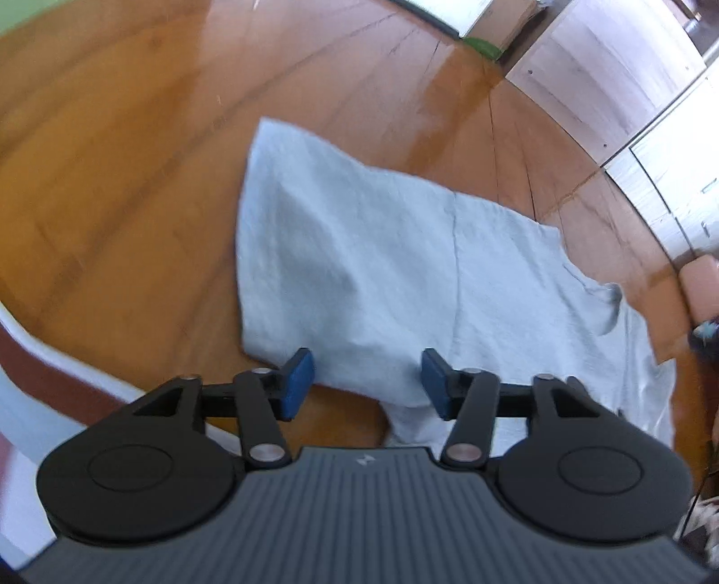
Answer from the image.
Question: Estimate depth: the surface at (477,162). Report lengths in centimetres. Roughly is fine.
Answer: Approximately 41 centimetres

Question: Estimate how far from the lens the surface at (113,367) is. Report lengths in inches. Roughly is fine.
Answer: Approximately 6 inches

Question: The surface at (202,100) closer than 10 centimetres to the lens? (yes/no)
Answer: No

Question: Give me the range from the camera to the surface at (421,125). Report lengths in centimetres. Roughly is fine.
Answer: Approximately 39 centimetres

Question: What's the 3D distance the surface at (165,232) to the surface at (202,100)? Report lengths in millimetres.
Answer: Approximately 153 millimetres

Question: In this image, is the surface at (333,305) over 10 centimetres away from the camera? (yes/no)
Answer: Yes

